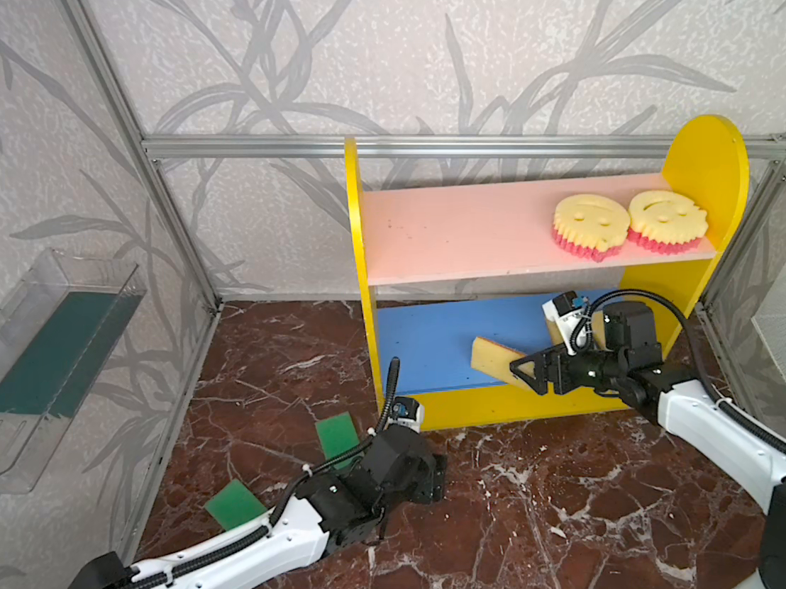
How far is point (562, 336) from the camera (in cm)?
78.5
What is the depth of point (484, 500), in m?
0.922
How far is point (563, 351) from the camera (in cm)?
77.9
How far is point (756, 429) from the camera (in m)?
0.529
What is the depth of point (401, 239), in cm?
74.5
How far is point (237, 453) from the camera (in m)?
0.985
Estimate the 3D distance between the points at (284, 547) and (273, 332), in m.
0.735
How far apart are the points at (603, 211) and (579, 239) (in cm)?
6.9
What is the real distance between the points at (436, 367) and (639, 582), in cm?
48.0
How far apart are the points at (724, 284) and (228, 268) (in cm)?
114.8
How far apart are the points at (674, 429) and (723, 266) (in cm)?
72.8
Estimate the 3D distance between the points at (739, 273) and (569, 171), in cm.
47.7
